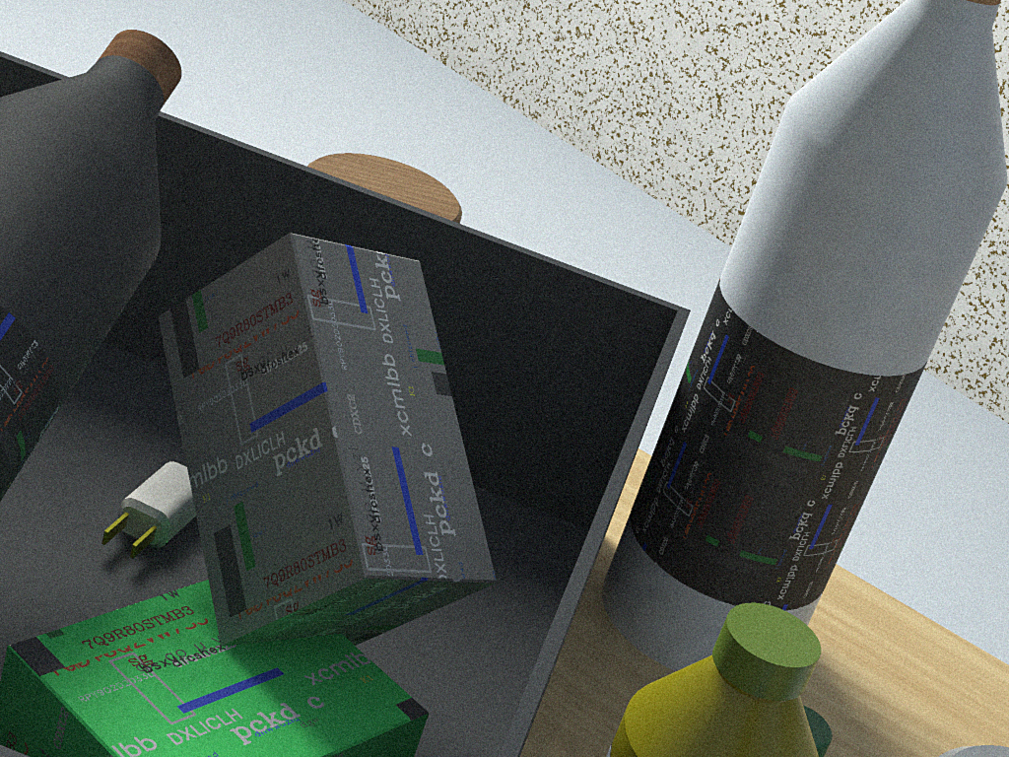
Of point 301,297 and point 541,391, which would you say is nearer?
point 301,297

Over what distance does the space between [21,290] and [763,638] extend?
0.870 ft

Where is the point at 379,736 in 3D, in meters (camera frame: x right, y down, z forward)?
(-0.042, 0.120, 0.662)

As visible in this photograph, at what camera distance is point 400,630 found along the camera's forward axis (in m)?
0.78

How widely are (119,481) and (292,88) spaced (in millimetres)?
2806

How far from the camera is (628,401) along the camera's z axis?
85.5 cm

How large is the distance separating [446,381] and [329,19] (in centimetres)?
330.0

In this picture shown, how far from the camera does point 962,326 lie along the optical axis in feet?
10.59

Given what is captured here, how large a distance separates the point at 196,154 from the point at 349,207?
0.07m

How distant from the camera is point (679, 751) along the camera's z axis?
0.59 meters

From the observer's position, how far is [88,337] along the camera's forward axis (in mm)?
675

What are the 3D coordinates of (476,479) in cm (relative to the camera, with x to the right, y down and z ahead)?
(-1.3, 4.6, 89.0)

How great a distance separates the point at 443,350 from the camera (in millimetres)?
866

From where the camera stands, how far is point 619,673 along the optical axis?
80.6cm

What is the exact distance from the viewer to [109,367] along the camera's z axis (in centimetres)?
88.9

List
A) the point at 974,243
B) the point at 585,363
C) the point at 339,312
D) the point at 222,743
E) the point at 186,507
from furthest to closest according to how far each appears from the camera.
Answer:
the point at 585,363
the point at 186,507
the point at 974,243
the point at 339,312
the point at 222,743
